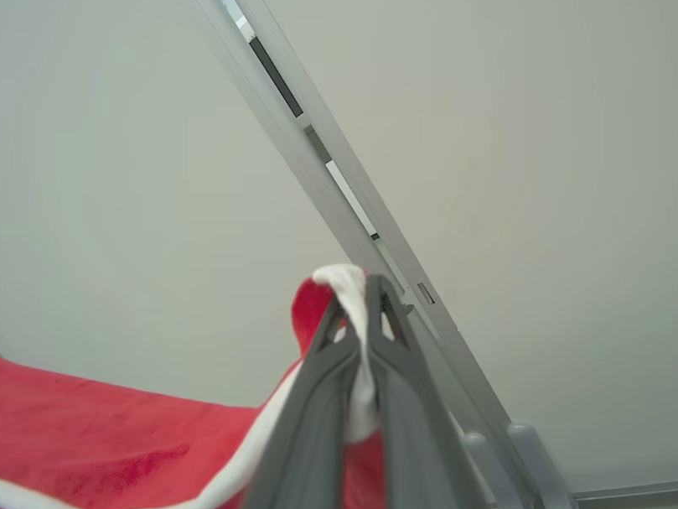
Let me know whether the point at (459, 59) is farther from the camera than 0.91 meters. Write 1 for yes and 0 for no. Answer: 0
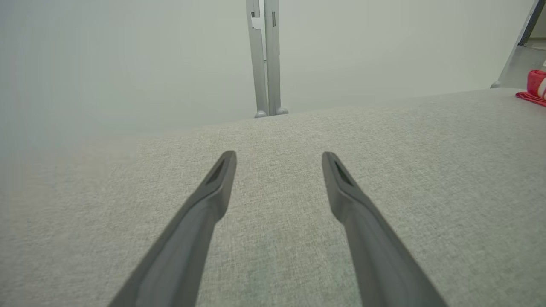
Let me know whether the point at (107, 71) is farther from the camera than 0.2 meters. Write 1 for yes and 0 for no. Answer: 1
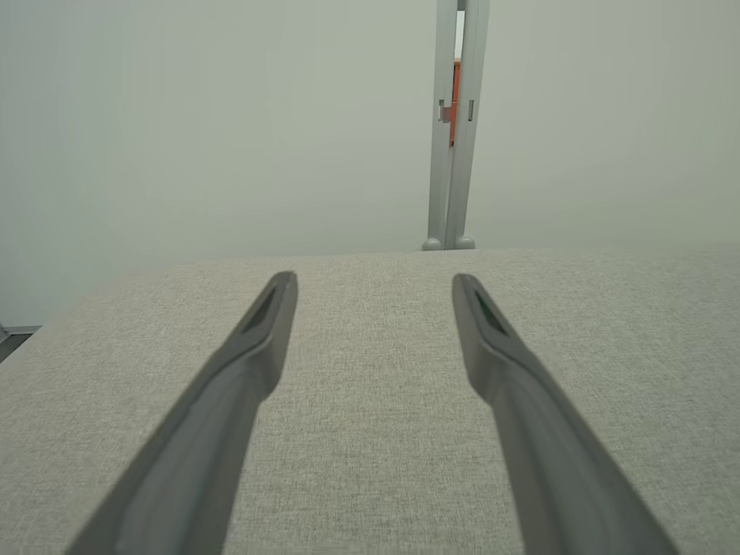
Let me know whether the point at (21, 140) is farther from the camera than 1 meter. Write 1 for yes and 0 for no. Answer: 0
